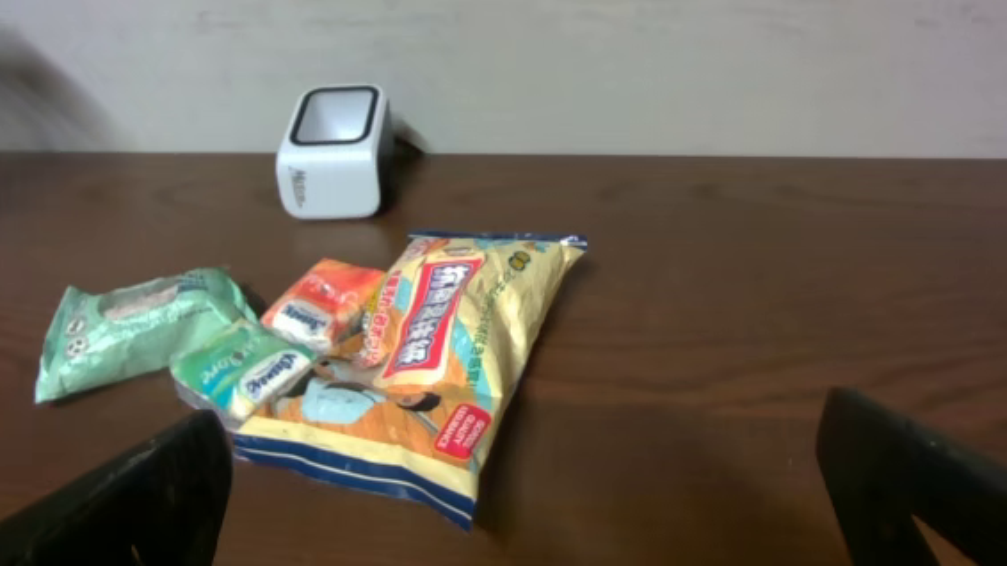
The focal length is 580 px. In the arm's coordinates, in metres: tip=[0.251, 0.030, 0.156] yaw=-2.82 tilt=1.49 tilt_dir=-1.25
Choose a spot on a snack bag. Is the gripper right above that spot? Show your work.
Snack bag: at (118, 331)
Where the gripper would land: below the image
Error right in the image ≈ -0.236 m
Error up in the image ≈ 0.201 m
Image right, in the arm's axes = (cos(yaw), sin(yaw)) = (cos(-2.82), sin(-2.82)) = (-0.949, -0.316)
Image up, in the arm's axes = (-sin(yaw), cos(yaw)) = (0.316, -0.949)
Move = error right × image right + error up × image up = -0.236 × (-0.949, -0.316) + 0.201 × (0.316, -0.949) = (0.287, -0.116) m
Target = tip + move = (0.251, 0.030) + (0.287, -0.116) = (0.538, -0.086) m
Distance to move = √(0.287² + (-0.116)²) = 0.310 m
Lined up (within 0.02 m)? 0.310 ≥ 0.02, so no
